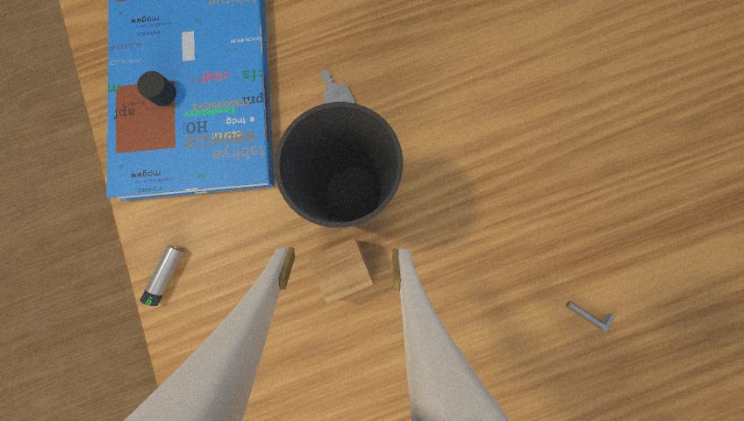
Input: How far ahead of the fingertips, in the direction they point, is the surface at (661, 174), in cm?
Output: 17.3cm in the pointing direction.
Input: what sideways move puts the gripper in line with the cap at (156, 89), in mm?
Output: Maybe 167mm left.
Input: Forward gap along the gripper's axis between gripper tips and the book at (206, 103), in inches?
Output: About 8.2in, forward only.
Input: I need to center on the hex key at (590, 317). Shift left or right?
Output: My answer: right.
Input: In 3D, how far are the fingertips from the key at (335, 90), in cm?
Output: About 22.6cm straight-line.
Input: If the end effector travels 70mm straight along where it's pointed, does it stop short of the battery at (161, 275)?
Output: yes
